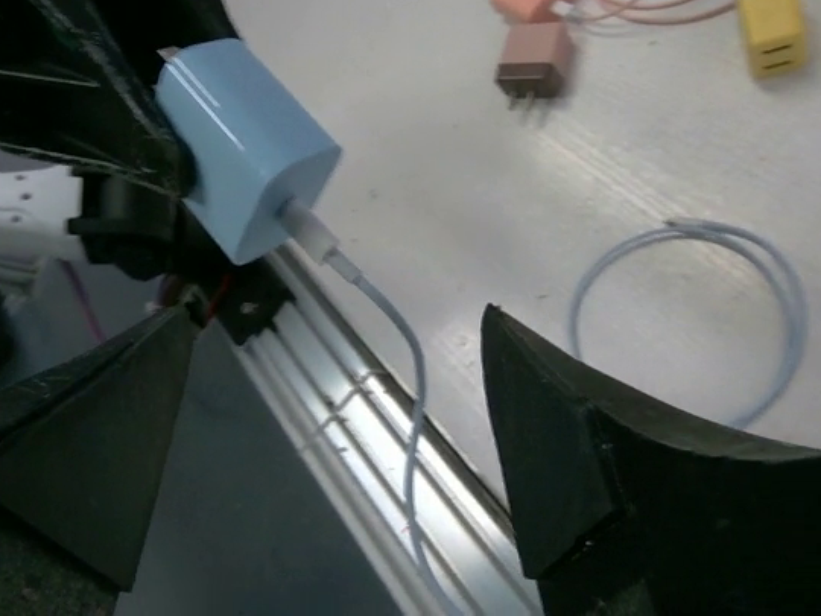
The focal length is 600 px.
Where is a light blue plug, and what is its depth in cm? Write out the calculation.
Location: (266, 155)
Edge pixels: (165, 64), (285, 203)
Size in pixels = sqrt((285 - 165)^2 + (203 - 64)^2) = 184 px
Real size ≈ 4.5 cm
Distance = focal length * real size / size in pixels = 600 * 4.5 / 184 = 14.7 cm
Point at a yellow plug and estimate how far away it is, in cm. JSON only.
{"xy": [770, 3], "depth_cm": 31.2}
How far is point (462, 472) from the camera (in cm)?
38.8
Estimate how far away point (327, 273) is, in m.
0.496
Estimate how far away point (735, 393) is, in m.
0.312
